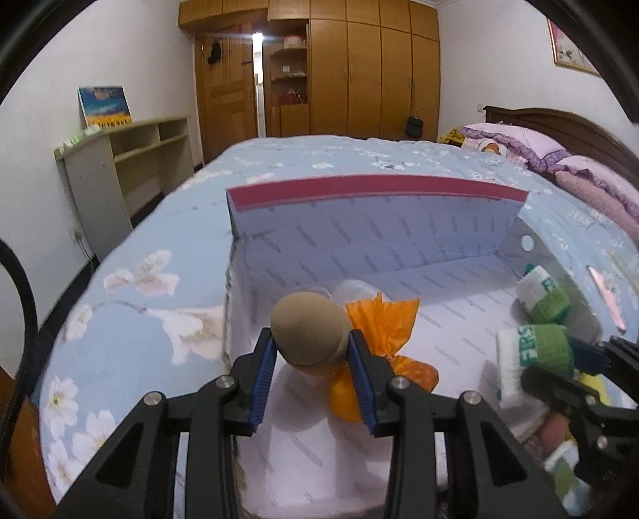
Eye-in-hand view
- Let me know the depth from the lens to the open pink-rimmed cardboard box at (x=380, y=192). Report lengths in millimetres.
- It's roughly 157 millimetres from the lens.
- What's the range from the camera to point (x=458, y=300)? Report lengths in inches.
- Roughly 7.1 inches from the viewpoint.
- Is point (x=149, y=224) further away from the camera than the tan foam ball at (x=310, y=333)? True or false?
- True.
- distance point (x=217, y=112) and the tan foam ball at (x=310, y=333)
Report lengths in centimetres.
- Around 335.3 centimetres, point to point.
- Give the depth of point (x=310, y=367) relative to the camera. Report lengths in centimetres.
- 10.8 centimetres.
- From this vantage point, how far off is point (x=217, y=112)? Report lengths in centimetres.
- Roughly 247.0 centimetres from the viewpoint.
